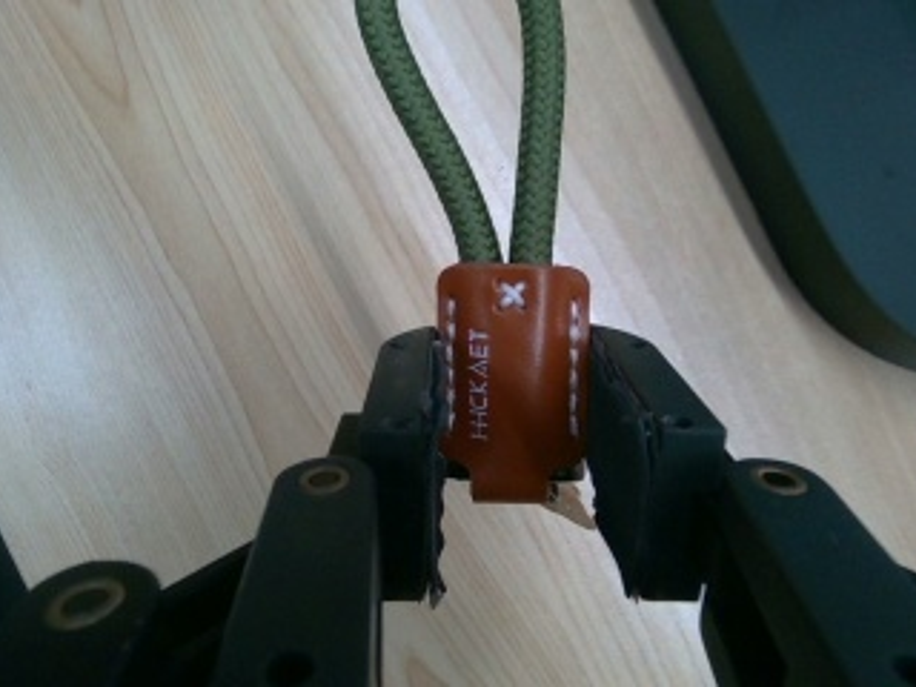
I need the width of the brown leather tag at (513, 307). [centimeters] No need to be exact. 2
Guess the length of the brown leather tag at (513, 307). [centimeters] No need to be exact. 3
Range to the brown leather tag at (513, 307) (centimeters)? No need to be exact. 9
